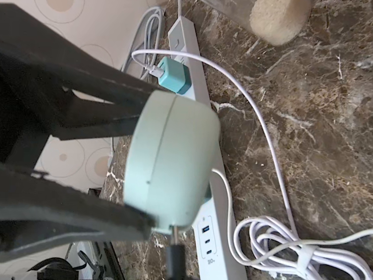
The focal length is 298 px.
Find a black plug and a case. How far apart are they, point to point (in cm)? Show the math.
Black plug: at (175, 255), depth ≈ 9.5 cm
Case: at (171, 158), depth ≈ 8.8 cm
Gap across the image ≈ 3.0 cm
Depth gap = 9.5 − 8.8 = 0.7 cm
Distance = √(gap across the image² + depth gap²) = √(3.0² + 0.7²) = 3.1 cm
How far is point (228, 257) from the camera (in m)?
0.317
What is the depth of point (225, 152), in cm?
39.5
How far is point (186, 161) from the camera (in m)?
0.088
